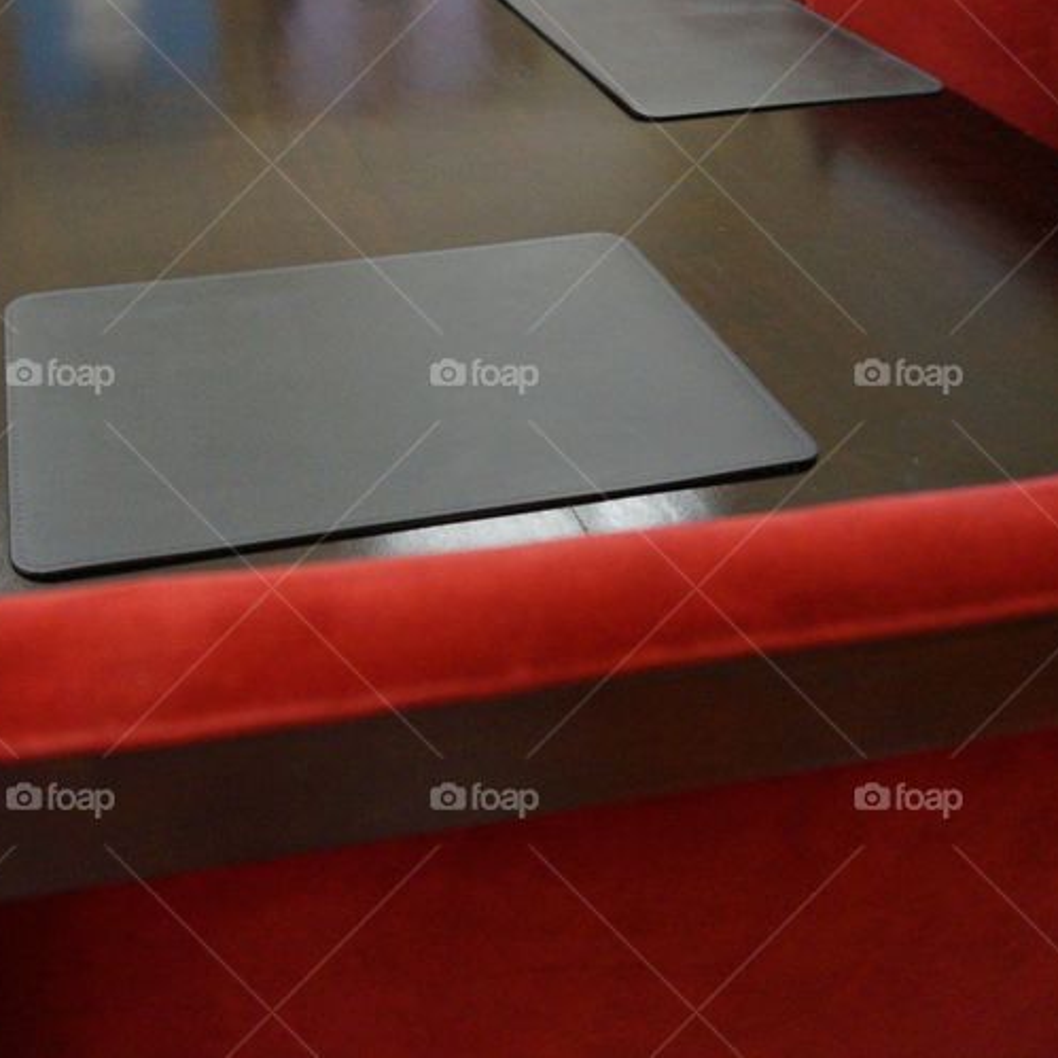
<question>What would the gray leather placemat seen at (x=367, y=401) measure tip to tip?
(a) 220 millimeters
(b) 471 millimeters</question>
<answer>(b) 471 millimeters</answer>
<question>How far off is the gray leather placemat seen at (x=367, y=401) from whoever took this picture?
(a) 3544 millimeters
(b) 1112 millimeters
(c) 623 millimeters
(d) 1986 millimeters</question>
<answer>(b) 1112 millimeters</answer>
